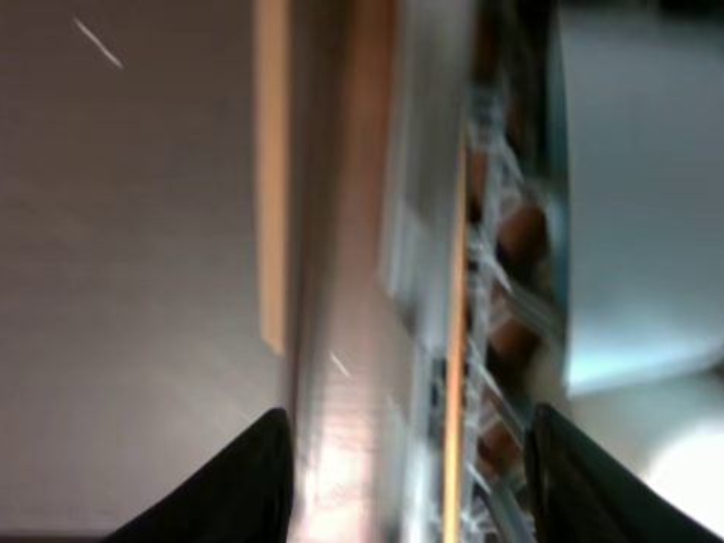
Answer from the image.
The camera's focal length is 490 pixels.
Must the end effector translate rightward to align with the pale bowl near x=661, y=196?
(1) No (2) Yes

(2) Yes

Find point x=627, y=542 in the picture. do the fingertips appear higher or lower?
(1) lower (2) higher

(2) higher

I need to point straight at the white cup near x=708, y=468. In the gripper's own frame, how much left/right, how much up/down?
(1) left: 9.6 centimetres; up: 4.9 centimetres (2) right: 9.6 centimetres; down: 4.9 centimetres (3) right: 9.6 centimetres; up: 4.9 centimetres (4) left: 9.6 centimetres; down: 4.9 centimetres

(2) right: 9.6 centimetres; down: 4.9 centimetres

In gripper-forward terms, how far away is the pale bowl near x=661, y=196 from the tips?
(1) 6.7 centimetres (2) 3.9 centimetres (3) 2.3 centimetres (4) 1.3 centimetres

(2) 3.9 centimetres

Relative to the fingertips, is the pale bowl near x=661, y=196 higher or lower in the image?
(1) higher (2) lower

(1) higher

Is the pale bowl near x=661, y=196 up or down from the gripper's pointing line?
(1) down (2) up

(2) up

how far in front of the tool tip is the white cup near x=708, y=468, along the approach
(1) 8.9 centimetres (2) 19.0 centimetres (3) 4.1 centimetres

(3) 4.1 centimetres

